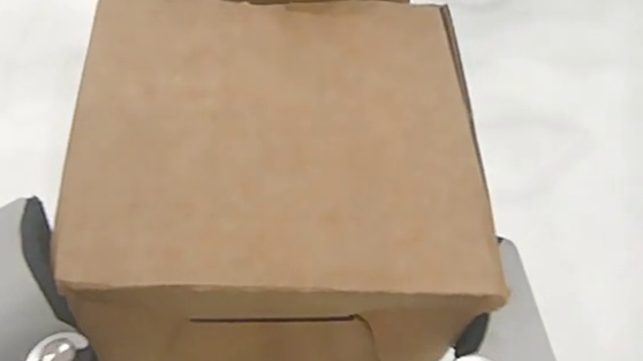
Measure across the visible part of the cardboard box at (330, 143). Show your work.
Physical span ≈ 8.1 cm
Edges: (69, 143), (475, 143)
Span in the image = 475 - 69 = 406 px
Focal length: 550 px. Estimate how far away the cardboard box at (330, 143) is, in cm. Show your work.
Distance = focal length · physical span / span in the image = 550 · 8.1 / 406 = 11.0 cm
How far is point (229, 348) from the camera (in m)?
0.111
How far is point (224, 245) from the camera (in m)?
0.094
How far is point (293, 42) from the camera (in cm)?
12.5
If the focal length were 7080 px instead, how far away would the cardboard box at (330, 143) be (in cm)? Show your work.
Distance = focal length · physical span / span in the image = 7080 · 8.1 / 406 = 141.3 cm
